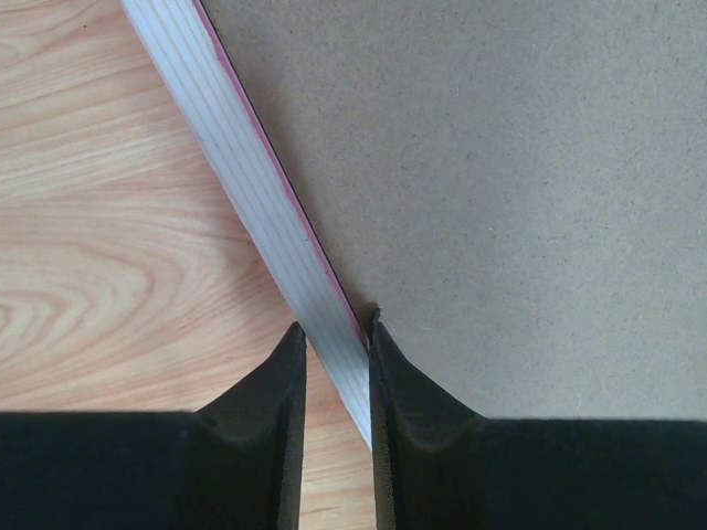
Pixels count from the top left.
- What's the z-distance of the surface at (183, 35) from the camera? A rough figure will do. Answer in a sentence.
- The surface at (183, 35) is at a depth of 4 inches.
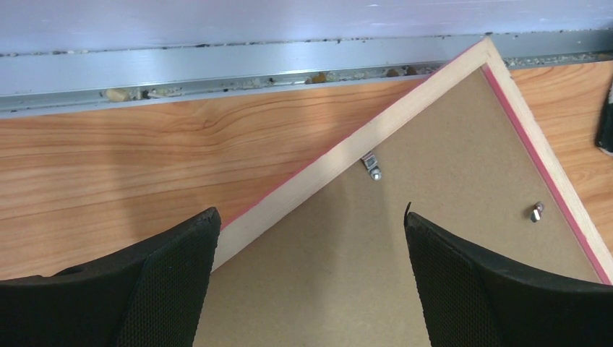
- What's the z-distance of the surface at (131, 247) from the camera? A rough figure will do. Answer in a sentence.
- The surface at (131, 247) is at a depth of 4 inches.
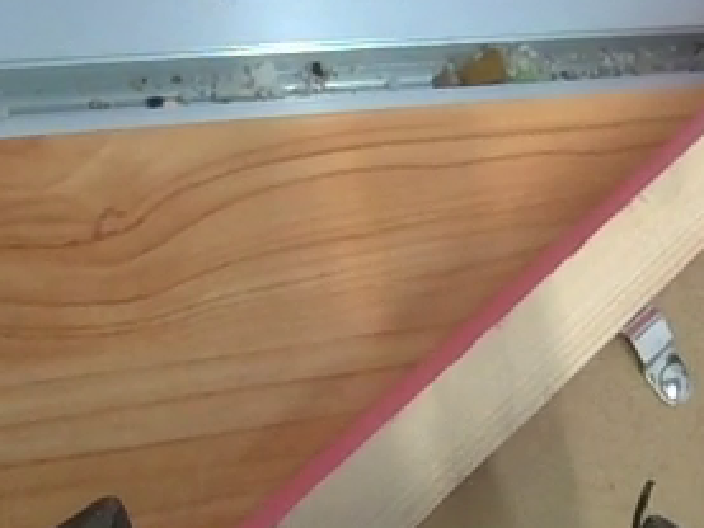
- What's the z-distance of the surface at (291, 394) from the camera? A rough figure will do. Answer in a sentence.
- The surface at (291, 394) is at a depth of 7 inches.
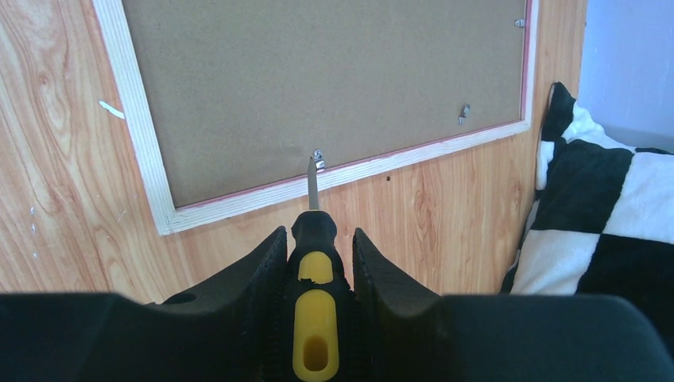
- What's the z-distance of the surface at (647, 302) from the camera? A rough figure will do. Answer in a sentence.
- The surface at (647, 302) is at a depth of 14 inches.
